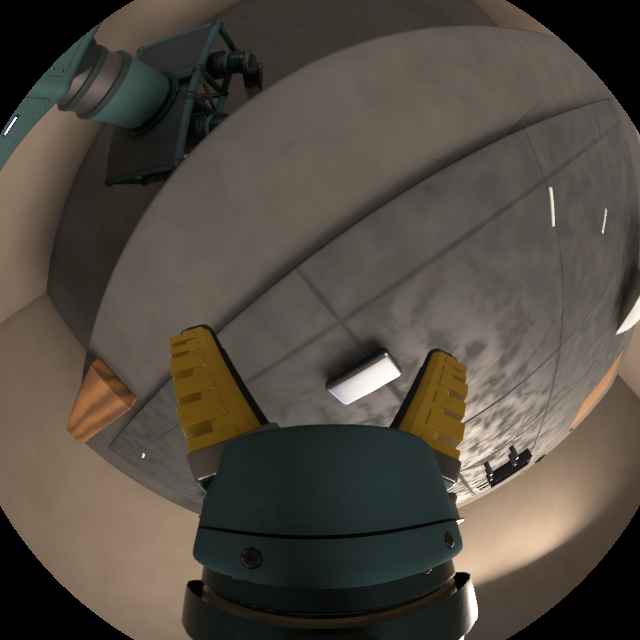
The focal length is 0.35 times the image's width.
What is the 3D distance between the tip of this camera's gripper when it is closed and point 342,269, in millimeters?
94

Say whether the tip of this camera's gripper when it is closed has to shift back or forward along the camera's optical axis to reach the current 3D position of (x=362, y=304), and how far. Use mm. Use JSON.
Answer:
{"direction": "forward", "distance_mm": 81}

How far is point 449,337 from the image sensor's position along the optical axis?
0.708 feet

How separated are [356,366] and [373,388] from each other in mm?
35

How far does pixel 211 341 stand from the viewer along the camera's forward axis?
9.2 centimetres

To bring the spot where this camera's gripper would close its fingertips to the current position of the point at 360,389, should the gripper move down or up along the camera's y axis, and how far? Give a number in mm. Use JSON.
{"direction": "down", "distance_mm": 52}

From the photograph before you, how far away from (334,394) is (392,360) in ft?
0.23

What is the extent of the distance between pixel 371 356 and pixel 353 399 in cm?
5.7

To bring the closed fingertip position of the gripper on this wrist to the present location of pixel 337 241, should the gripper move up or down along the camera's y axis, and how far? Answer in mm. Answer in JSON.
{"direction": "up", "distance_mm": 86}

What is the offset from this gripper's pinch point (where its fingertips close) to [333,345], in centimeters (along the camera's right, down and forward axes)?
(1.2, 0.3, 10.1)

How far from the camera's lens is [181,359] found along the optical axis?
75 mm

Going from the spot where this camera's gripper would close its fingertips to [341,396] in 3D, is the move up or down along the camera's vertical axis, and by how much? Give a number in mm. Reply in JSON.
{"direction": "down", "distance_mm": 61}

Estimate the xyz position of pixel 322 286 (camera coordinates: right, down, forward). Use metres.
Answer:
(0.002, -0.029, 0.189)

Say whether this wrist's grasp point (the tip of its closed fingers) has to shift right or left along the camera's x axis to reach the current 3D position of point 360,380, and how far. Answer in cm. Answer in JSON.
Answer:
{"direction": "right", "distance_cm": 4.1}

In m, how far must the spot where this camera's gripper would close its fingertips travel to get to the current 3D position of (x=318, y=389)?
0.14

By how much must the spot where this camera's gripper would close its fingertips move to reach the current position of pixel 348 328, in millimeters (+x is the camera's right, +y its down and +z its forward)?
(26, -14, 93)

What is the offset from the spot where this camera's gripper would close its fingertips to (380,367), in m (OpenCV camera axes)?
(0.059, 0.025, 0.098)

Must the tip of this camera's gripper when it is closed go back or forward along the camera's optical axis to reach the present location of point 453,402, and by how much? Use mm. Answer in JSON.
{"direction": "back", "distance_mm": 43}

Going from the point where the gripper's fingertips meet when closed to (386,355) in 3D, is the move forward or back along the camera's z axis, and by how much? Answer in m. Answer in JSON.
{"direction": "forward", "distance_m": 0.092}

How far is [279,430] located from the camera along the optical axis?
4.3 cm
